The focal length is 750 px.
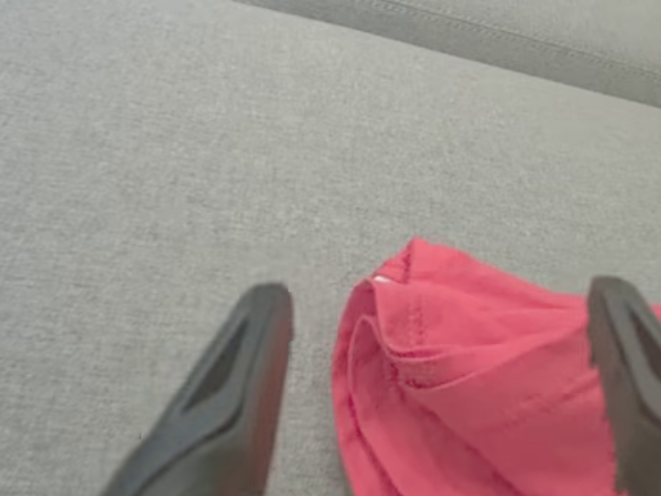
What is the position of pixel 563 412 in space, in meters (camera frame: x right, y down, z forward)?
(0.065, 0.046, 0.203)

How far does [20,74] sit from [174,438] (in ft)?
0.959

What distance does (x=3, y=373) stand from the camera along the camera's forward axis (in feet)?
0.736

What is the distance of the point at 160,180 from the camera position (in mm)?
297

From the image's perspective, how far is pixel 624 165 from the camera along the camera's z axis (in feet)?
1.300

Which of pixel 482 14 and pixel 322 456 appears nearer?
pixel 322 456

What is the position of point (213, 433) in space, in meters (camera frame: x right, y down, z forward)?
(-0.012, 0.020, 0.083)

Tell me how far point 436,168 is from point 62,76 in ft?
0.552

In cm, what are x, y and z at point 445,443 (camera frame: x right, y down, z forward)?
(3.2, 5.4, 20.6)

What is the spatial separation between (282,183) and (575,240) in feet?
0.431

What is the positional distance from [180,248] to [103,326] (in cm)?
4.3

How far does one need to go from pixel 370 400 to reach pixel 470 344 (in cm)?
3.4

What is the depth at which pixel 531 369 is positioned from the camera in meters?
0.205

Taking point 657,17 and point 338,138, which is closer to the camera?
point 338,138

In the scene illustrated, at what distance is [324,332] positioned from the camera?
25.7 cm

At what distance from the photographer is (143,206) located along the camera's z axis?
0.285m

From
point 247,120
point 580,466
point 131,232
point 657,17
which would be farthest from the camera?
point 657,17

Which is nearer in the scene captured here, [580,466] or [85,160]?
[580,466]

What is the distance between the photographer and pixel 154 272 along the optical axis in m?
0.262

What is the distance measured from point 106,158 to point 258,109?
7.8 centimetres

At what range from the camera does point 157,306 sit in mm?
252

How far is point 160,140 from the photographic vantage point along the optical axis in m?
0.318

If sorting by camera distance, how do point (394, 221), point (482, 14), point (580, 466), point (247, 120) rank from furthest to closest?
point (482, 14) → point (247, 120) → point (394, 221) → point (580, 466)
